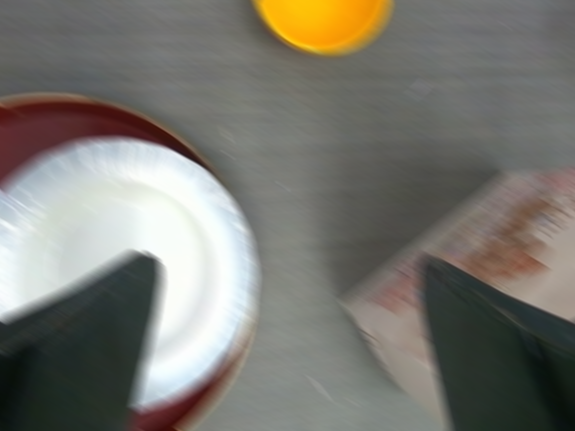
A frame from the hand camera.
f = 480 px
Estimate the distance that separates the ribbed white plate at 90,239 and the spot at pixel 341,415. 27.3 cm
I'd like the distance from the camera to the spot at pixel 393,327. 33.7 cm
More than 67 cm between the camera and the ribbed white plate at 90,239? No
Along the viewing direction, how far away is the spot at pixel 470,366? 10.6 cm
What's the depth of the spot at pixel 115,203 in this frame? 38.8 cm
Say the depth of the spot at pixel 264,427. 43.6 cm
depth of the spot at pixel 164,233 39.8 cm
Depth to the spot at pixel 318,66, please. 43.3 cm
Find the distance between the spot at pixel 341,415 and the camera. 44.8 cm
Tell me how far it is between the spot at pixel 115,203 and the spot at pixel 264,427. 23.9 cm
